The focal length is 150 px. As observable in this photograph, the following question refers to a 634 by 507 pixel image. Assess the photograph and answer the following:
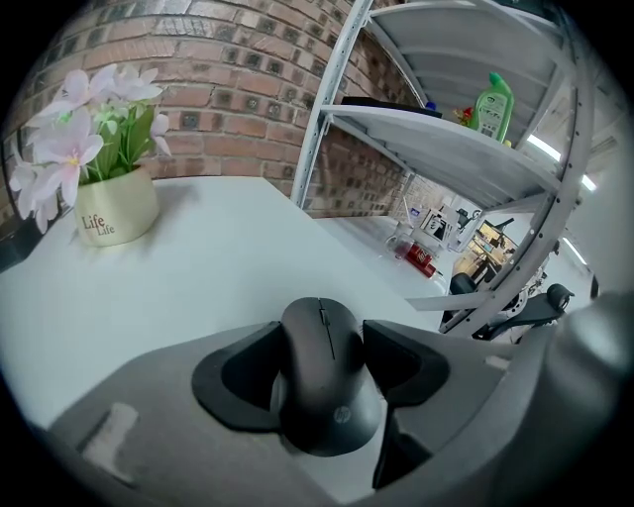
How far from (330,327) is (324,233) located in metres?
0.177

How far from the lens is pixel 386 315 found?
14.7 cm

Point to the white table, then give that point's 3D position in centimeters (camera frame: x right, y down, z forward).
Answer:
[229, 238], at (-11.5, -1.4, 17.3)

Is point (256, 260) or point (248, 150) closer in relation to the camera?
point (256, 260)

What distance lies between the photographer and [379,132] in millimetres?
448

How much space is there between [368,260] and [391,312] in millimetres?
378

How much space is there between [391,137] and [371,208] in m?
0.571

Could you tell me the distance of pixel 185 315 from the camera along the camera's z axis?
0.088 m

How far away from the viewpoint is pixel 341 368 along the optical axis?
72 millimetres

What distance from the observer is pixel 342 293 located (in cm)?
15.6

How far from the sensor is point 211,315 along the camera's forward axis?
97 mm

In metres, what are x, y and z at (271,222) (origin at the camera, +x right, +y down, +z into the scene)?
(-0.077, -0.044, 0.232)

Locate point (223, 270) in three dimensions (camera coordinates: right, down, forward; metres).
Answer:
(-0.096, 0.021, 0.133)

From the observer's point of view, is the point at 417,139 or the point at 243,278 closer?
the point at 243,278

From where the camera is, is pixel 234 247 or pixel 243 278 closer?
pixel 243 278

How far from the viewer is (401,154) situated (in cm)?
63.5

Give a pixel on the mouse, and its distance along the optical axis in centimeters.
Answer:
(327, 381), 6.5 centimeters

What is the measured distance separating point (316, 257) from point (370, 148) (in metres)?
0.728

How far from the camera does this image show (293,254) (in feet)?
0.604
